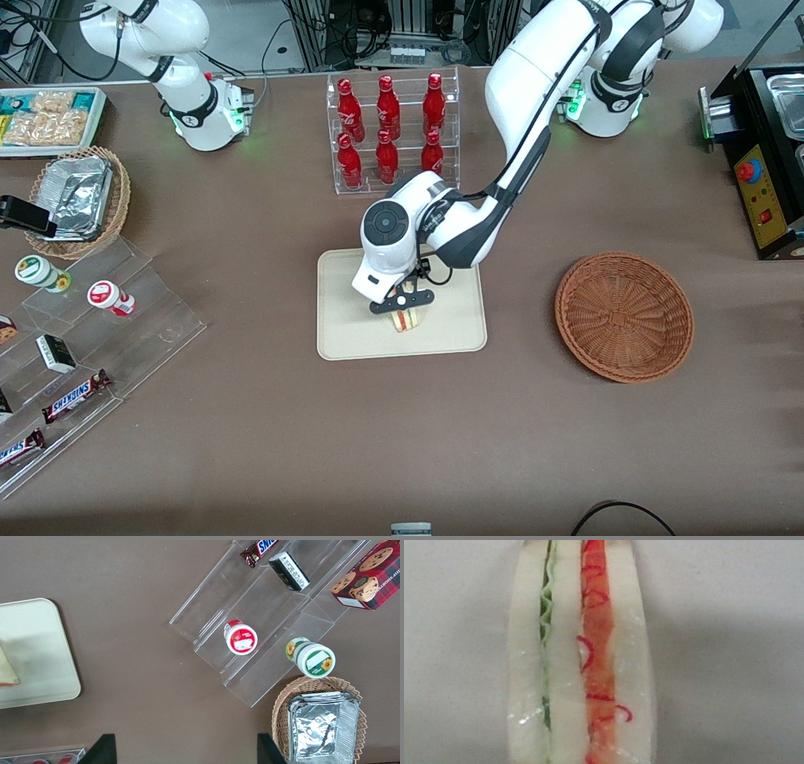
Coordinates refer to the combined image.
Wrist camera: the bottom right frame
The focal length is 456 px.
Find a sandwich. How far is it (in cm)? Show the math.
Position in the image: (581, 710)
Edges: (508, 722), (656, 722)
Span in pixels = 656 - 508 = 148 px
Physical span ≈ 4.8 cm
Distance = focal length * physical span / span in pixels = 456 * 4.8 / 148 = 14.8 cm
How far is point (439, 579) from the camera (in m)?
0.21
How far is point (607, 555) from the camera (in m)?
0.18
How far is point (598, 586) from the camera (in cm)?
16.6
